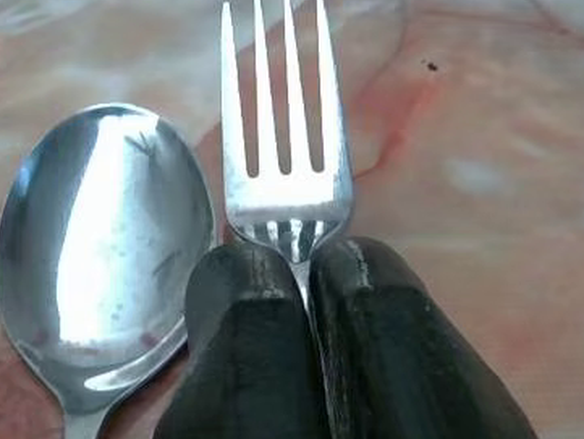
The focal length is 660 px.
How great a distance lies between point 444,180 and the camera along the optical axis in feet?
0.46

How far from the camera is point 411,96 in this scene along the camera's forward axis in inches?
6.27

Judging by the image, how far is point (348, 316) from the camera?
0.08 metres

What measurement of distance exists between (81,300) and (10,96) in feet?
0.25

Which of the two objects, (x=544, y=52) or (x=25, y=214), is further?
(x=544, y=52)

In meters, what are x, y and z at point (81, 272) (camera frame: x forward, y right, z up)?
(0.101, -0.034, -0.009)

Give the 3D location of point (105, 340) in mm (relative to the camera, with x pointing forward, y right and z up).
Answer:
(98, -29, -19)

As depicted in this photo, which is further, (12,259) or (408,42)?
(408,42)

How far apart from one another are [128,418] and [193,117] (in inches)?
2.91

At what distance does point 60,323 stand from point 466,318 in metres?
0.07

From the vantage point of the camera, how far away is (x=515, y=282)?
0.12 meters

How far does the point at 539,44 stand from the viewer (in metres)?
0.18

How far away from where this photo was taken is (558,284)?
0.12m

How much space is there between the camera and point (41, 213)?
4.16 inches

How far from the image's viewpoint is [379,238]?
0.416 feet

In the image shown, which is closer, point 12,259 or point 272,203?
point 12,259

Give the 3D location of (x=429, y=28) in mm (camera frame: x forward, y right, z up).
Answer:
(182, 36, 50)

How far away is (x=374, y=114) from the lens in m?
0.15

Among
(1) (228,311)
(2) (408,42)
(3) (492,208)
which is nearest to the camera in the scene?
(1) (228,311)

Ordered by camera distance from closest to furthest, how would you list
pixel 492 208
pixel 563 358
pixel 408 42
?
pixel 563 358 → pixel 492 208 → pixel 408 42

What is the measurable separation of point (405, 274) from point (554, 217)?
2.07 inches

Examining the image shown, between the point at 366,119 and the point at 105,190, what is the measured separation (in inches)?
2.63
